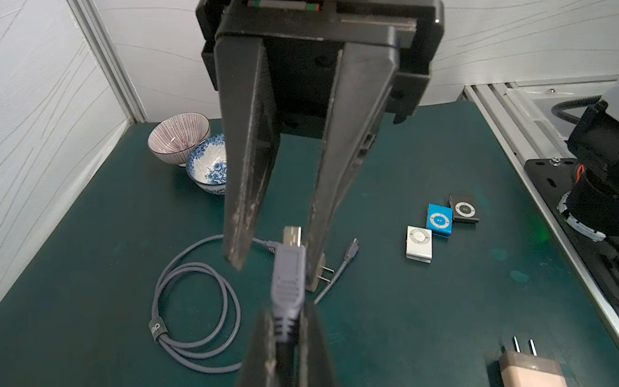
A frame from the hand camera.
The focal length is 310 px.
[request] Taking pixel 46,251 as the closer one, how much farther is pixel 571,13, in centimetres?
[reply] roughly 8.3 cm
[request] How far is pixel 313,53 from where the picture was taken, in centimetres?
[reply] roughly 11.5 cm
[request] Which is closer to the camera if you compare pixel 175,247 and pixel 371,72?
[reply] pixel 371,72
[request] I want to know how far pixel 175,215 is from pixel 313,53. I need it in centimetres.
[reply] roughly 43.4 cm
[request] please estimate depth for pixel 105,242
I need it in centimetres.
[reply] roughly 45.9 cm
[request] What is the distance between the camera and pixel 175,215, in centimetres?
[reply] roughly 48.2 cm
[request] Kindly provide the distance between pixel 571,13 and pixel 371,72. I need it in centimetres.
[reply] roughly 63.6 cm
